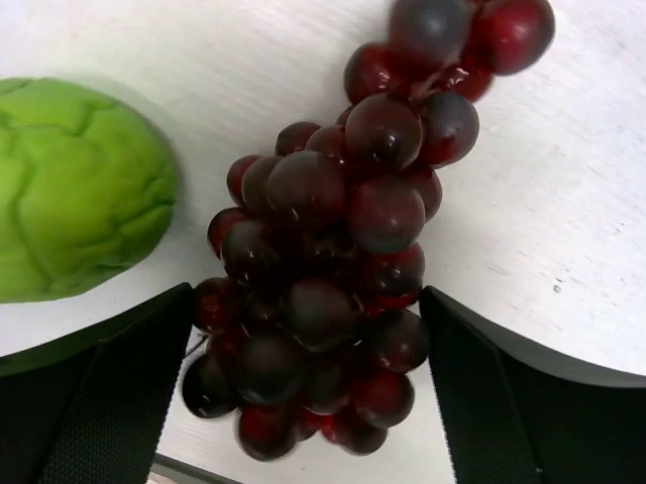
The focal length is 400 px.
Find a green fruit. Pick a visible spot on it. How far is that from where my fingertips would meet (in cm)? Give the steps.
Where the fingertips would meet: pixel (306, 292), depth ≈ 14.9 cm
Green fruit: pixel (88, 176), depth ≈ 10.8 cm
Ahead = object depth − fingertip depth = 10.8 − 14.9 = -4.1 cm
Right of the fingertips ≈ -5.9 cm
Down from the fingertips ≈ -3.6 cm
Distance = √(ahead² + right² + down²) = √((-4.1)² + (-5.9)² + (-3.6)²) = 8.0 cm
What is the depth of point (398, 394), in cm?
11.3
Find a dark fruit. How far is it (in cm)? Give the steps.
Pixel: (382, 395)
Edges: (353, 391), (412, 406)
Size in pixels = √((412 − 353)² + (406 − 391)²) = 61 px
Actual size ≈ 1.8 cm
Distance from the camera = focal length × actual size ÷ size in pixels = 400 × 1.8 ÷ 61 = 11.8 cm
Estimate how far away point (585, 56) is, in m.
0.12
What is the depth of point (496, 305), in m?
0.17
